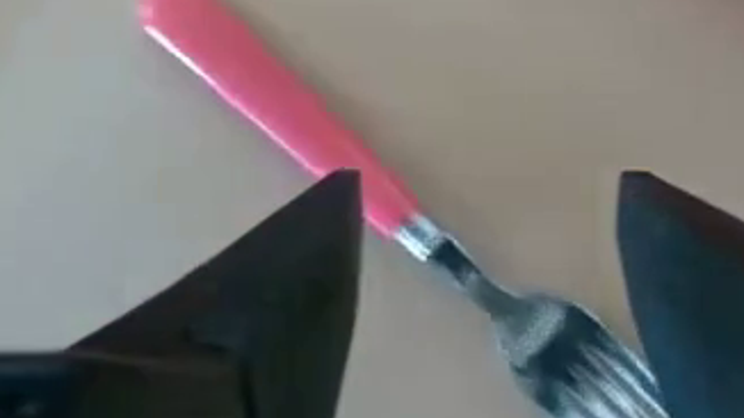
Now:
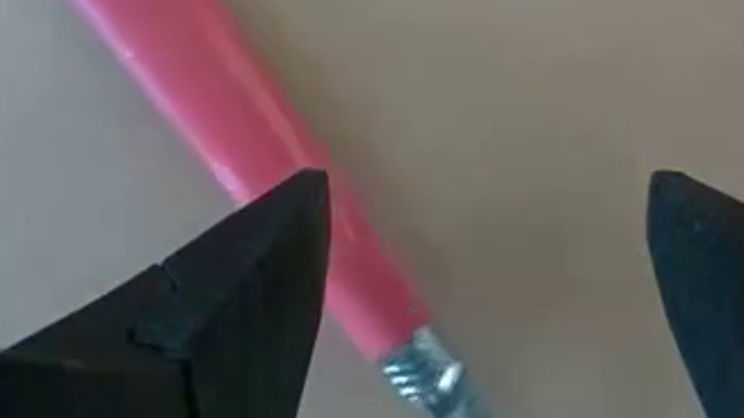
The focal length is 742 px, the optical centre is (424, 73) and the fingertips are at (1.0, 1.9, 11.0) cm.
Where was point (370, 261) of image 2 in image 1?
[390, 185]
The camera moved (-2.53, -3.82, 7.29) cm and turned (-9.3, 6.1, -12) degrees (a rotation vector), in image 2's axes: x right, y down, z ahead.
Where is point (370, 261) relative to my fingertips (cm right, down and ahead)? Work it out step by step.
Same point in image 1: (390, 185)
Lens distortion: small
With the camera's turn undone = (390, 185) rotated by (9.3, -6.1, 12) degrees = (301, 47)
Parallax in y = 47 − 261 = -214 px
Pixels from centre = 47 − 73 = -26 px
Depth = (focal length × move down − pixels from centre × move ahead) ÷ parallax = (742 × (-3.82) − (-26) × 7.29) ÷ (-214) = (-2834.44 − (-189.54)) ÷ (-214) = -2644.9 ÷ (-214) = 12.4 cm
Right of the camera = (x − centre x) × depth ÷ focal length = (370 − 424) × 12.4 ÷ 742 = -0.9 cm
Down from the camera = (y − centre y) × depth ÷ focal length = (261 − 73) × 12.4 ÷ 742 = 3.1 cm
From the fingertips = (right, down, depth) − fingertips = (-0.9, 3.1, 12.4) − (1.0, 1.9, 11.0) = (-1.9, 1.2, 1.4) cm
If I closed now, would that point be between the fingertips? maybe
